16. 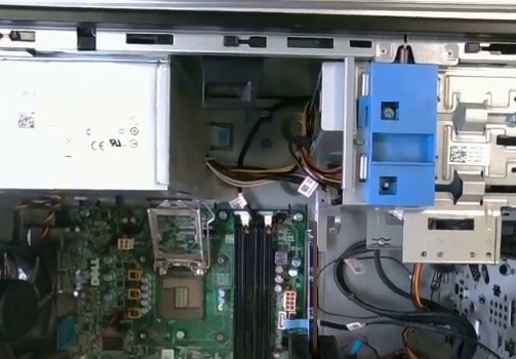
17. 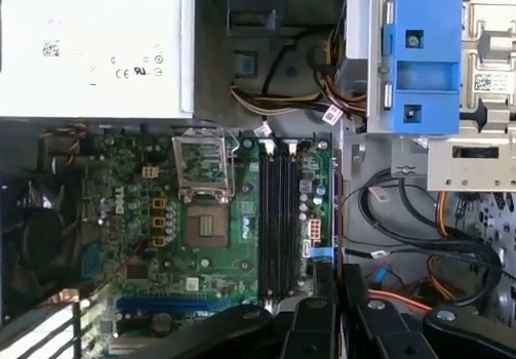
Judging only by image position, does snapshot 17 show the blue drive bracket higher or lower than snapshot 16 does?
higher

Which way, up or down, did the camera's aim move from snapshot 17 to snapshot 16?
up

